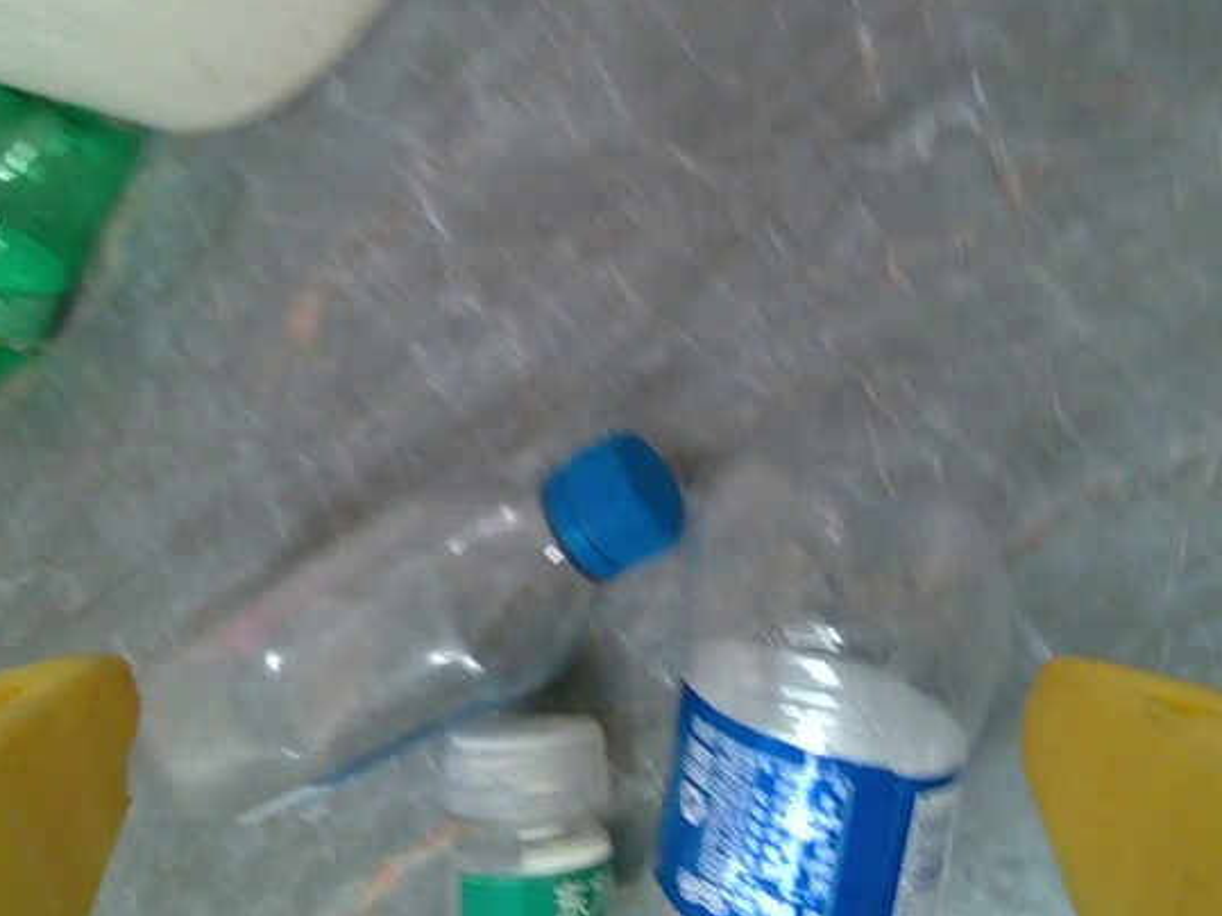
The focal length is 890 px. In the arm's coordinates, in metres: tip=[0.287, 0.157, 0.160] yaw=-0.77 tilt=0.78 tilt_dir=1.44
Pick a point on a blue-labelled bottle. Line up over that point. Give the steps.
Blue-labelled bottle: pixel (821, 760)
Where the gripper would land: (824, 609)
Gap right in the image ~ 0.002 m
Gap up in the image ~ -0.025 m
Image right, in the arm's axes = (cos(yaw), sin(yaw)) = (cos(-0.77), sin(-0.77)) = (0.718, -0.696)
Image up, in the arm's axes = (-sin(yaw), cos(yaw)) = (0.696, 0.718)
Move = gap right * image right + gap up * image up = 0.002 * (0.718, -0.696) + (-0.025) * (0.696, 0.718) = (-0.016, -0.019) m
Target = tip + move = (0.287, 0.157) + (-0.016, -0.019) = (0.271, 0.138) m
Length of the move = sqrt((-0.016)**2 + (-0.019)**2) = 0.025 m
Lined up before moving (within 0.02 m)? 0.025 >= 0.02, so no
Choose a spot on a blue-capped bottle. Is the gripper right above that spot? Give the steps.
Blue-capped bottle: pixel (357, 667)
Where the gripper would land: (824, 609)
Gap right in the image ~ -0.109 m
Gap up in the image ~ -0.020 m
Image right, in the arm's axes = (cos(yaw), sin(yaw)) = (cos(-0.77), sin(-0.77)) = (0.718, -0.696)
Image up, in the arm's axes = (-sin(yaw), cos(yaw)) = (0.696, 0.718)
Move = gap right * image right + gap up * image up = -0.109 * (0.718, -0.696) + (-0.020) * (0.696, 0.718) = (-0.092, 0.062) m
Target = tip + move = (0.287, 0.157) + (-0.092, 0.062) = (0.195, 0.219) m
Length of the move = sqrt((-0.092)**2 + 0.062**2) = 0.111 m
Lined up (within 0.02 m)? 0.111 >= 0.02, so no
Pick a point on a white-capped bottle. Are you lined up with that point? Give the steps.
White-capped bottle: pixel (527, 840)
Where the gripper would land: (824, 609)
Gap right in the image ~ -0.074 m
Gap up in the image ~ -0.058 m
Image right, in the arm's axes = (cos(yaw), sin(yaw)) = (cos(-0.77), sin(-0.77)) = (0.718, -0.696)
Image up, in the arm's axes = (-sin(yaw), cos(yaw)) = (0.696, 0.718)
Move = gap right * image right + gap up * image up = -0.074 * (0.718, -0.696) + (-0.058) * (0.696, 0.718) = (-0.093, 0.010) m
Target = tip + move = (0.287, 0.157) + (-0.093, 0.010) = (0.194, 0.167) m
Length of the move = sqrt((-0.093)**2 + 0.010**2) = 0.094 m
Lined up (within 0.02 m)? 0.094 >= 0.02, so no
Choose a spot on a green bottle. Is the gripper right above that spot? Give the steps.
Green bottle: pixel (5, 241)
Where the gripper would land: (824, 609)
Gap right in the image ~ -0.294 m
Gap up in the image ~ 0.115 m
Image right, in the arm's axes = (cos(yaw), sin(yaw)) = (cos(-0.77), sin(-0.77)) = (0.718, -0.696)
Image up, in the arm's axes = (-sin(yaw), cos(yaw)) = (0.696, 0.718)
Move = gap right * image right + gap up * image up = -0.294 * (0.718, -0.696) + 0.115 * (0.696, 0.718) = (-0.131, 0.287) m
Target = tip + move = (0.287, 0.157) + (-0.131, 0.287) = (0.156, 0.444) m
Length of the move = sqrt((-0.131)**2 + 0.287**2) = 0.315 m
Lined up (within 0.02 m)? 0.315 >= 0.02, so no
